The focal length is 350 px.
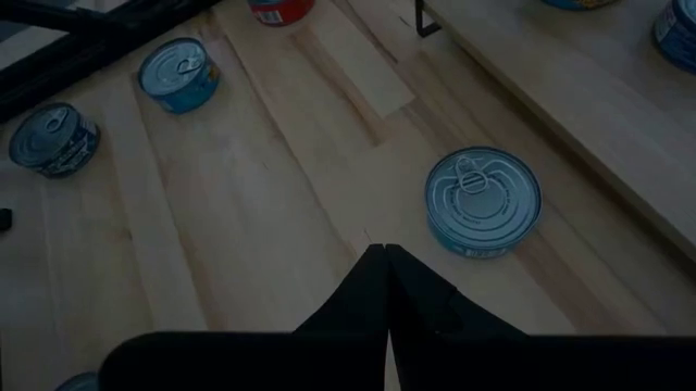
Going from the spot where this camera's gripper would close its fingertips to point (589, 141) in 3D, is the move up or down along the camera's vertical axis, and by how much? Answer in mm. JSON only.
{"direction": "up", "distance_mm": 60}

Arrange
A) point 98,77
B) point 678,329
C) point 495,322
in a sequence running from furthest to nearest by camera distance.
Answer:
point 98,77 → point 678,329 → point 495,322

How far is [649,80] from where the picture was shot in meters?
0.27

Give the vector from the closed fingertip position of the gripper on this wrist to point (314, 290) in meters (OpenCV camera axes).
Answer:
(-0.041, 0.059, 0.187)

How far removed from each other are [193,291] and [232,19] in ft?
1.18

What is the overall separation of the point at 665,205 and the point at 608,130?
0.06 meters

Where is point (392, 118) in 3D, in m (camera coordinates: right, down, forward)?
(0.041, -0.078, 0.351)

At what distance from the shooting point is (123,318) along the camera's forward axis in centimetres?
32.1

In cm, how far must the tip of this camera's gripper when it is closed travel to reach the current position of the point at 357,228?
20.2

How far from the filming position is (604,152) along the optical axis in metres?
0.25

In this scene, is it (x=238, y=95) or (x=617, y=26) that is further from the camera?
(x=238, y=95)

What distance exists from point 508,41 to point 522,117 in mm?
68

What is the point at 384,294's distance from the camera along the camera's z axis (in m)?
0.07

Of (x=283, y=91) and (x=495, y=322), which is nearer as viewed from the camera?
(x=495, y=322)

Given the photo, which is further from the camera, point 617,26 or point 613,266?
point 617,26

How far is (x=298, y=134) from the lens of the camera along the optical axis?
36.7 centimetres

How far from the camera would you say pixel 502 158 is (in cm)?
27.8

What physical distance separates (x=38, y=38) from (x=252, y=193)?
0.47 metres

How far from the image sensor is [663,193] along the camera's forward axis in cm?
23.2

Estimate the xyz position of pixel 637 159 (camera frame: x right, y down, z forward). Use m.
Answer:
(0.200, -0.027, 0.245)

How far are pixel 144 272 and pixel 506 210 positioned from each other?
32.8cm

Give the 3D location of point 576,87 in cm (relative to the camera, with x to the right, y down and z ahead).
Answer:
(17.8, -8.8, 27.7)

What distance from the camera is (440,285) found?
2.99 inches

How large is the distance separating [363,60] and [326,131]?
3.87 inches

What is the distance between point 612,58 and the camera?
28.2 centimetres

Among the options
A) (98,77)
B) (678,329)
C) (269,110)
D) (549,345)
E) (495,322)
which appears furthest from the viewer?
(98,77)

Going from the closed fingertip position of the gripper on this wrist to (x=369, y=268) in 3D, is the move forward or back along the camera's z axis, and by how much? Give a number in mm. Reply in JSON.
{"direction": "back", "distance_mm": 25}
